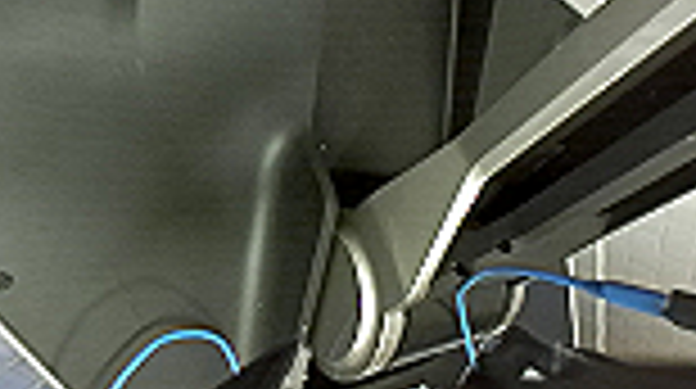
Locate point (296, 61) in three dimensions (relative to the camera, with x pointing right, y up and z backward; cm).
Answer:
(-3.6, 9.3, -28.2)

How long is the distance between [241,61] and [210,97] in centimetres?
3.2

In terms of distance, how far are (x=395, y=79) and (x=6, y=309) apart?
0.328 m

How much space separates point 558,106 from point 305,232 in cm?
17.0

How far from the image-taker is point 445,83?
16.58 inches

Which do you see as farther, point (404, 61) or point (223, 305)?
point (404, 61)

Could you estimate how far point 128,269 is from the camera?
24.4 cm

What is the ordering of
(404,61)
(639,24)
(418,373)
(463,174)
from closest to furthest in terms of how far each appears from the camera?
1. (639,24)
2. (463,174)
3. (404,61)
4. (418,373)

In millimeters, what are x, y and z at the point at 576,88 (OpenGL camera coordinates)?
(106, 49, -187)

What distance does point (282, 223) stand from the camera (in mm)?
285

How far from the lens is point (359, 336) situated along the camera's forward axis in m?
0.264

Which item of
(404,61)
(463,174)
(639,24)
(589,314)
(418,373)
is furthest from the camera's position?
(589,314)

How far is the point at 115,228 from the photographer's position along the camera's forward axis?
0.773 feet

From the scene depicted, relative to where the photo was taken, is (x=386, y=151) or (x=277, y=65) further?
(x=386, y=151)

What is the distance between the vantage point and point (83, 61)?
213 millimetres

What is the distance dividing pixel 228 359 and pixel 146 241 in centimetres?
10.9

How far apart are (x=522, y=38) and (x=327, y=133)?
0.248m

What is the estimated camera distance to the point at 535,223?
0.660ft

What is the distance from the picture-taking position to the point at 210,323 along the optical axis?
0.919 ft

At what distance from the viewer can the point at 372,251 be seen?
0.269 m

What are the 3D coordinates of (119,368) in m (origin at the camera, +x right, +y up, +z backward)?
(-0.143, -0.109, -0.250)

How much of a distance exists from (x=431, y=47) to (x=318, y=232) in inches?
9.40

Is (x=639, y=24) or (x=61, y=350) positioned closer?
(x=639, y=24)
